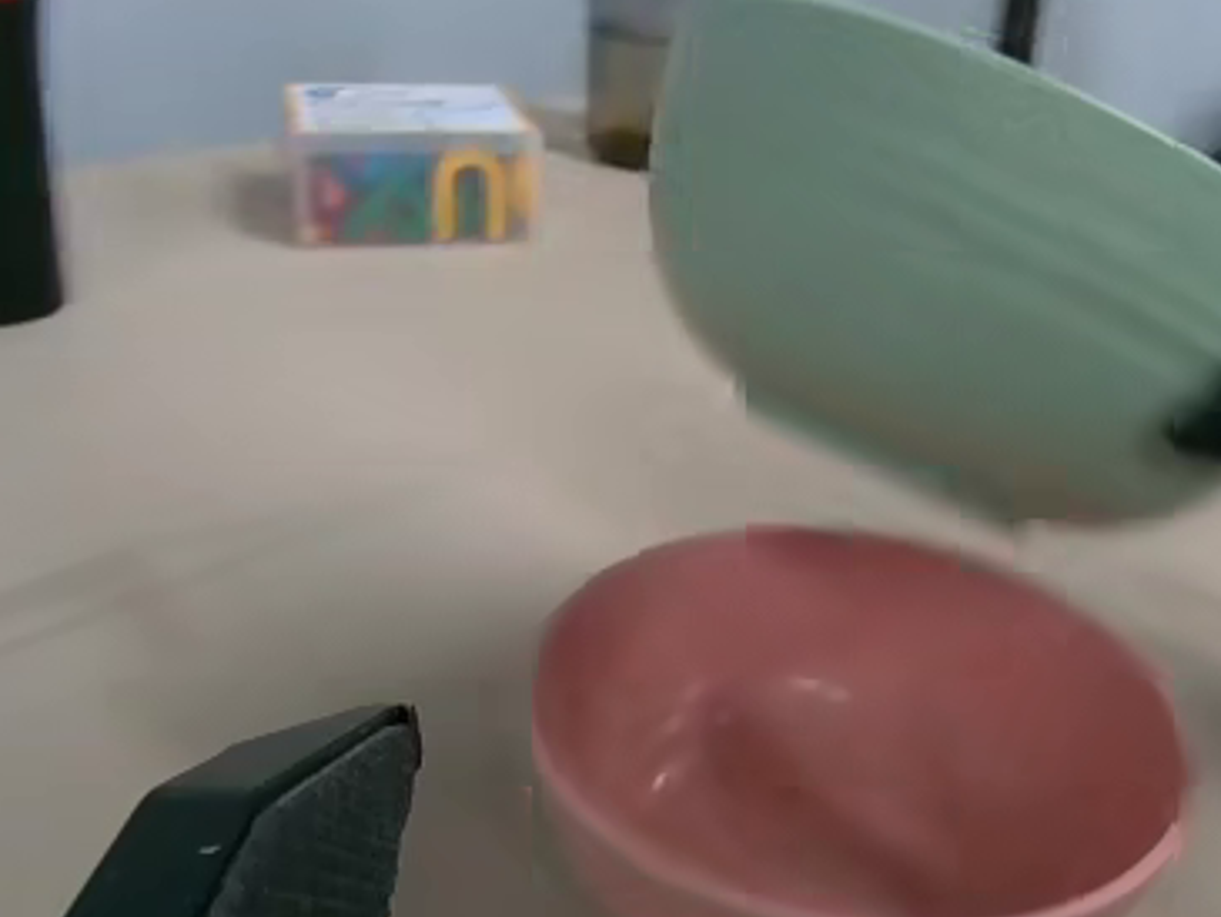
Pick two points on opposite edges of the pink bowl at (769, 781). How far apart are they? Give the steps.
Actual size ≈ 11.7 cm
Edges: (543, 781), (1185, 781)
Size in pixels = 1185 - 543 = 642 px
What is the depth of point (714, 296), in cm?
24.5
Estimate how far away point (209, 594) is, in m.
0.368
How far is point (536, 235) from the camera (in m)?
0.652
